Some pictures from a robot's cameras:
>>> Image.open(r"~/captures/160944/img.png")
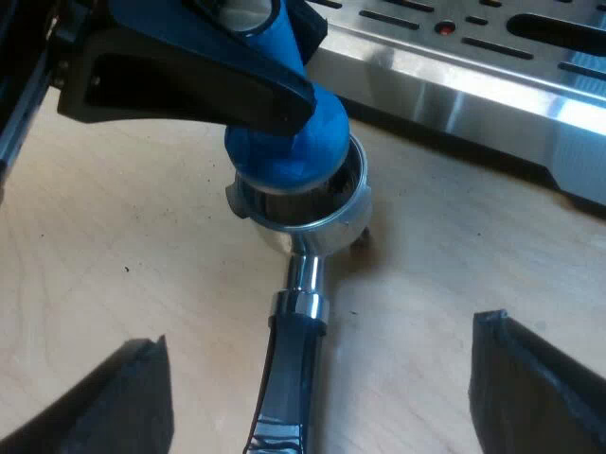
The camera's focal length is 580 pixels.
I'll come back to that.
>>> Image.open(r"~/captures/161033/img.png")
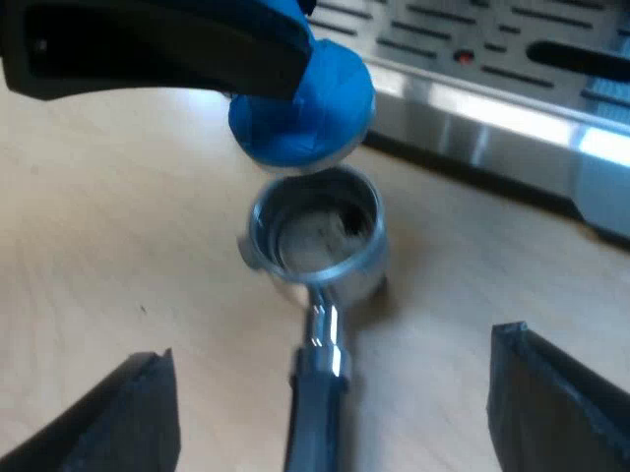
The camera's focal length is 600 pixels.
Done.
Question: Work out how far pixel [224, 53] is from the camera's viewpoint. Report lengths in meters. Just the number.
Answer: 0.160

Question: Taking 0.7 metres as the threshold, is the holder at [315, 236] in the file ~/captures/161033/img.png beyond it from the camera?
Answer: no

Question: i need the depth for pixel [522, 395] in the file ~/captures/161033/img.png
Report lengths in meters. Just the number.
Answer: 0.099

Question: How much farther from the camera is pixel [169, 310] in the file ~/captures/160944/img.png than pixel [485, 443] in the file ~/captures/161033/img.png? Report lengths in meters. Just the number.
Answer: 0.050

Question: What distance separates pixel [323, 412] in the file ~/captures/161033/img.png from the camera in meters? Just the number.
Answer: 0.239

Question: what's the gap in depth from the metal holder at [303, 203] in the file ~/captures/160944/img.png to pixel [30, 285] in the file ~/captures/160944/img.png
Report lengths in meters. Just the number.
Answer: 0.085

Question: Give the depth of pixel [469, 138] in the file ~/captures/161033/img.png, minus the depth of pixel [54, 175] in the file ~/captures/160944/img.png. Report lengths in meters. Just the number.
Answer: -0.079

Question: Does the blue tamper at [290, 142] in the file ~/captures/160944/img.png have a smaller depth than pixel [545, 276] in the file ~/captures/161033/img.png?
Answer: yes

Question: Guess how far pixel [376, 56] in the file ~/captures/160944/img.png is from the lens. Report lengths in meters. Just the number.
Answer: 0.303

